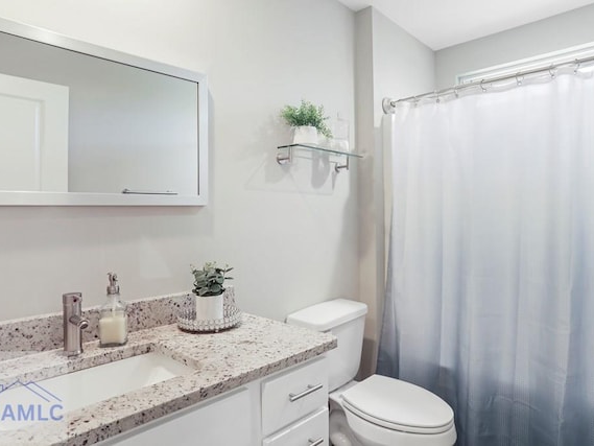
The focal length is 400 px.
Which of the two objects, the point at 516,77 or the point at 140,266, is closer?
the point at 140,266

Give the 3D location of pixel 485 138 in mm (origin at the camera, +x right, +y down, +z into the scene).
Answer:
(910, -407, 1883)

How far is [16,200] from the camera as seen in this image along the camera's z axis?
1.10 metres

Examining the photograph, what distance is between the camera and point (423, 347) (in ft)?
6.83

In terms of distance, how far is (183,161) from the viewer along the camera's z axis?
1.46 m

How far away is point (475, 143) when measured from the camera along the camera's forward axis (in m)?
1.91

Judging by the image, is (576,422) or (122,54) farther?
(576,422)

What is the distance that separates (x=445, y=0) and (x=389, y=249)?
1.39 m

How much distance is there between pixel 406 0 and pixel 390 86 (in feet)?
1.48

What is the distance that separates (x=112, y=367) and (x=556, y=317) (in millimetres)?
1720

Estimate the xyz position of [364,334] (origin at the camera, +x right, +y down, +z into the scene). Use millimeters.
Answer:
(394, 647, 2286)

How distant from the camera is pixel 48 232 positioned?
3.86 feet

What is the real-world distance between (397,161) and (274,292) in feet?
3.35

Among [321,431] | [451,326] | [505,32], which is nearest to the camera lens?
[321,431]

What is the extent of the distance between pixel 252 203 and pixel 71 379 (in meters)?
0.92

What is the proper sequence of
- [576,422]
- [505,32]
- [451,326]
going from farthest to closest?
[505,32]
[451,326]
[576,422]

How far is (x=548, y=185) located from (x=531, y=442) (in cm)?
115

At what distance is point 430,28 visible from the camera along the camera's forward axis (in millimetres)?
2491

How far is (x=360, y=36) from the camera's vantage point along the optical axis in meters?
2.28

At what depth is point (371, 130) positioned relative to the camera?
2238 millimetres

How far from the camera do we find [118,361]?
3.81 feet

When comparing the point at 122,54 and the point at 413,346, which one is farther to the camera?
the point at 413,346

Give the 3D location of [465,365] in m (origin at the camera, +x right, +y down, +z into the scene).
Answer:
(0.83, 0.70, 1.93)
